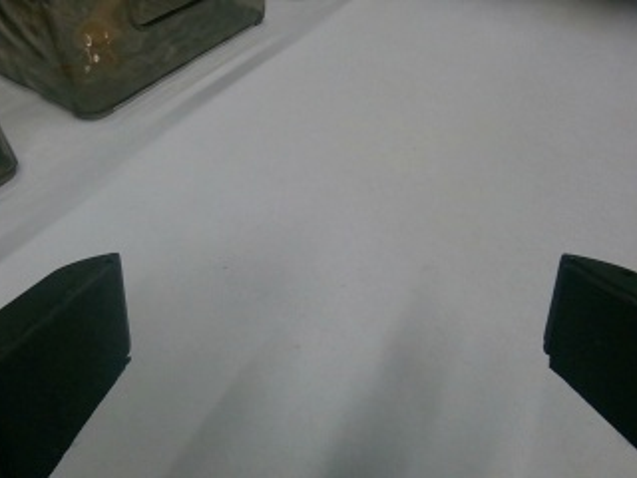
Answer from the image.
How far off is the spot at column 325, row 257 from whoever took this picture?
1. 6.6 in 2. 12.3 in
1
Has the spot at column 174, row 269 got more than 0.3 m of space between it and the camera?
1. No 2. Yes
1
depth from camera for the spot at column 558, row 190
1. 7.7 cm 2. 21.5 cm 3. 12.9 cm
2
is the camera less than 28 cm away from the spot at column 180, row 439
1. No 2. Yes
2
